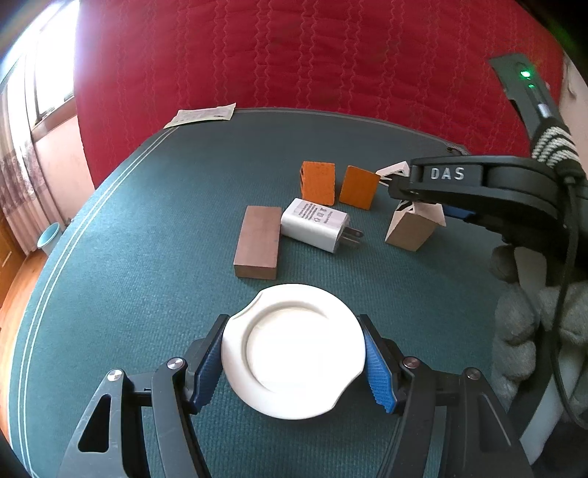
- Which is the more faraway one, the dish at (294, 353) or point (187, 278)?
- My answer is point (187, 278).
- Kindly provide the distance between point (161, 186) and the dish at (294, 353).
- Best guess: 224 mm.
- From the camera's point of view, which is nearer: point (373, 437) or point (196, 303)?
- Point (373, 437) is closest.
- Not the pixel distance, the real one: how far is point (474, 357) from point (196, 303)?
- Around 192 mm.
